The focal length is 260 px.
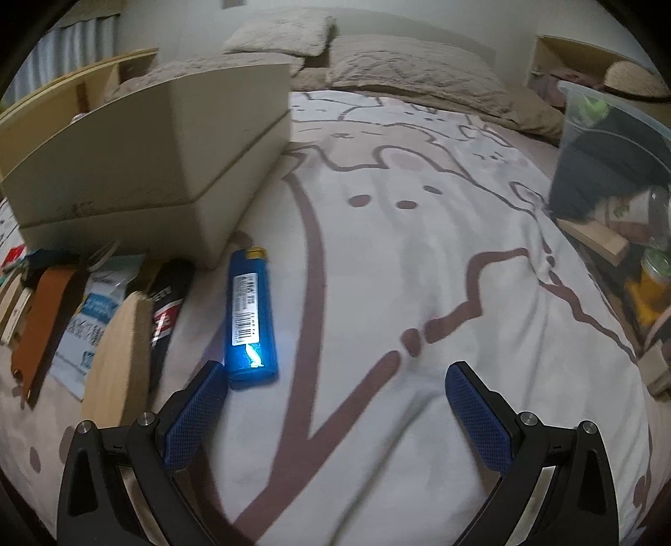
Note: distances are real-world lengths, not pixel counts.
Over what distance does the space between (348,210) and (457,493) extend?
0.19 m

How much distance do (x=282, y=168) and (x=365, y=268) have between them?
0.538ft

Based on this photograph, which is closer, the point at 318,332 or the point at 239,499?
the point at 239,499

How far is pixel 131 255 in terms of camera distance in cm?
12.7

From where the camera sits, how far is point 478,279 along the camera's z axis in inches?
5.94

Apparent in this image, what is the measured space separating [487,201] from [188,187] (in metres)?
0.27

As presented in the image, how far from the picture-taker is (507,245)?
18.0cm

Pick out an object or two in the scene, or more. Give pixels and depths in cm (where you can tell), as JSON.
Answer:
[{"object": "black packet", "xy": [167, 303], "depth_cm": 11.9}, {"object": "clear bin", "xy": [607, 147]}, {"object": "box", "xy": [146, 159], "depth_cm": 9.3}, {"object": "white-and-blue packet", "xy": [97, 306]}, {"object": "blue lighter", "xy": [251, 318], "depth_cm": 11.8}]

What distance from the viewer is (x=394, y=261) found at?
159mm

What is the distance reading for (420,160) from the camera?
0.956 ft

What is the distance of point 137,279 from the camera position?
118mm

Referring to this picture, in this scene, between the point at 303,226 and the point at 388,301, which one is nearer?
the point at 388,301

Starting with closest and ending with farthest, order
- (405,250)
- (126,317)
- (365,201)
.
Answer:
(126,317) < (405,250) < (365,201)

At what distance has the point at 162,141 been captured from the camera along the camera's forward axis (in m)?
0.09

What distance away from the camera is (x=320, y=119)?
0.41 meters

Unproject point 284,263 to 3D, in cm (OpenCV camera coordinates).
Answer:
(-3.3, -1.5, 15.5)

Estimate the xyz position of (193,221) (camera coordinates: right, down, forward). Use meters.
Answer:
(-0.080, -0.037, 0.124)

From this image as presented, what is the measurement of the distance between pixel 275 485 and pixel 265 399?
0.04m
